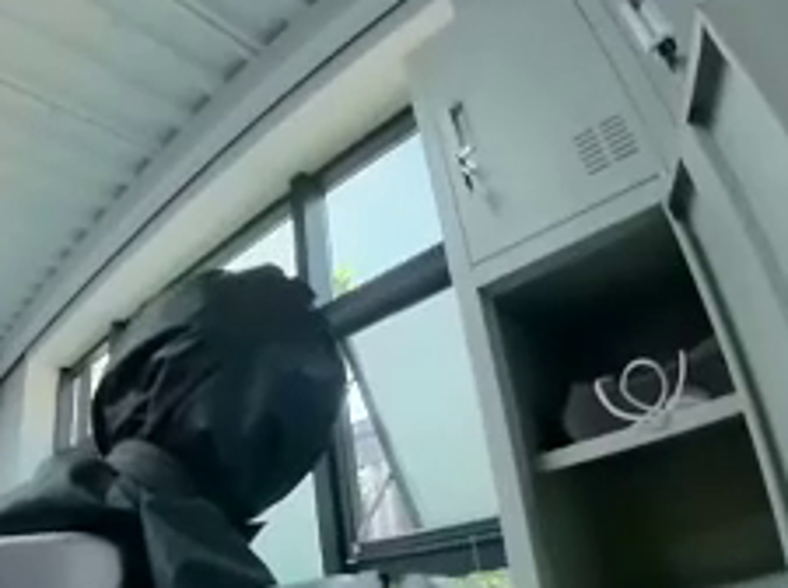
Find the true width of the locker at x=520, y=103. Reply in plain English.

The locker at x=520, y=103 has a width of 255 mm.

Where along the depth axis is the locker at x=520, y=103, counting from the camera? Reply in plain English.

The locker at x=520, y=103 has a depth from the camera of 674 mm.

